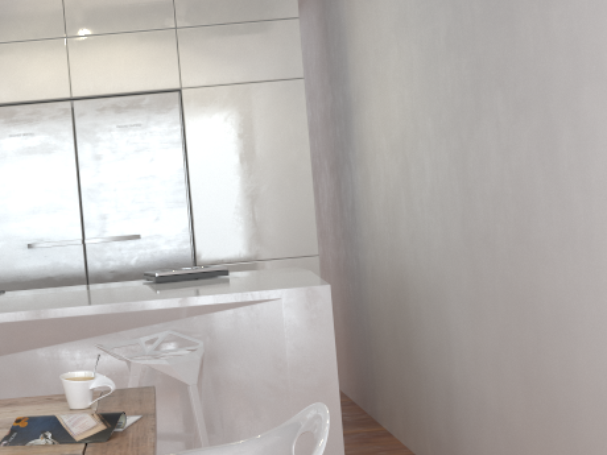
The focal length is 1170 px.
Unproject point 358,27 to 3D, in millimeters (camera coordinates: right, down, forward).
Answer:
(264, -990, 5872)

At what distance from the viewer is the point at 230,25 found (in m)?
6.01

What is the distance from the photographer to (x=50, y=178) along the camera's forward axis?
233 inches

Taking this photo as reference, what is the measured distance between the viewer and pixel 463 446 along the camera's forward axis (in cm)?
449

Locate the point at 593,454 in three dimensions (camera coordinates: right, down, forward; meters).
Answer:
(0.75, 0.59, 3.16)

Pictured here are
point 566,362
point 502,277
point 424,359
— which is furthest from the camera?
point 424,359

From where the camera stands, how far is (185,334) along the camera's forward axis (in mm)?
4103

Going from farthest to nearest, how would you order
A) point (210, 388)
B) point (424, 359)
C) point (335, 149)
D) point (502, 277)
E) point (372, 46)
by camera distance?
point (335, 149), point (372, 46), point (424, 359), point (210, 388), point (502, 277)

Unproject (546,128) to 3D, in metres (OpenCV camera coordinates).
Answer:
(0.66, -0.27, 3.31)

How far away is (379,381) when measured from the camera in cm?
611

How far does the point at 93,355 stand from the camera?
4.09 m

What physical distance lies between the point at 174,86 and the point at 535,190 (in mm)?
2921

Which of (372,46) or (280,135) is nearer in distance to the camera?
(372,46)

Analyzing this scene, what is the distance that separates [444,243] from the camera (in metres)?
4.54

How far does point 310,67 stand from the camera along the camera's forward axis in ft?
24.9

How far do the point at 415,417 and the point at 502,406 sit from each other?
1.40 meters

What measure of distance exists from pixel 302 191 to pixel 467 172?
2.01m

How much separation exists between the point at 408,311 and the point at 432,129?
40.3 inches

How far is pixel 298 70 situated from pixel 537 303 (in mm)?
2842

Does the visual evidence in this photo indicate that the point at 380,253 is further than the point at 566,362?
Yes

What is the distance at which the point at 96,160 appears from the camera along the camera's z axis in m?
5.94

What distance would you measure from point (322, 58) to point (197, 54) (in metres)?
1.26

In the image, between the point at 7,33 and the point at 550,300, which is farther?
the point at 7,33
